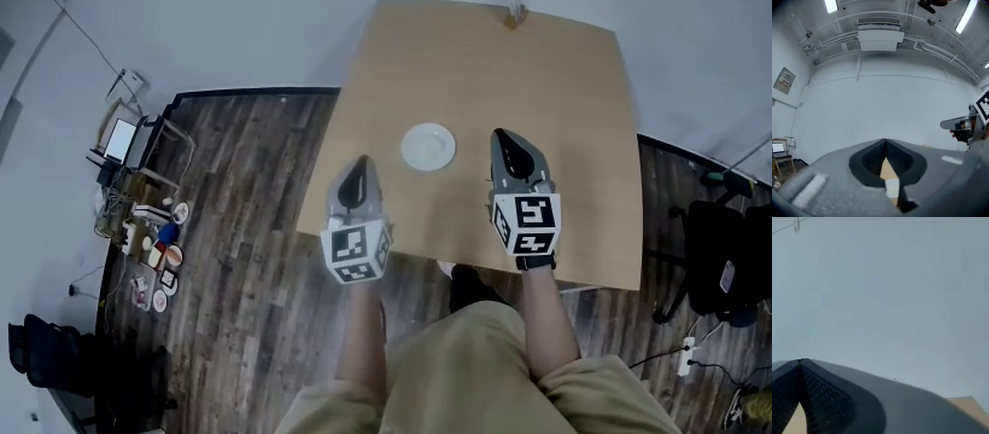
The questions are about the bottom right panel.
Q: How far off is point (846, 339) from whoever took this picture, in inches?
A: Estimated at 35.5 inches.
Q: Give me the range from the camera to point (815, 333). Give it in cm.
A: Roughly 91.8 centimetres from the viewpoint.
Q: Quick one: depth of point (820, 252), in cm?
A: Estimated at 92.5 centimetres.
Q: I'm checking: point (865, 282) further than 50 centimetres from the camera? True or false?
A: True.
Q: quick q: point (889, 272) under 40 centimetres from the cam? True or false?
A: False.
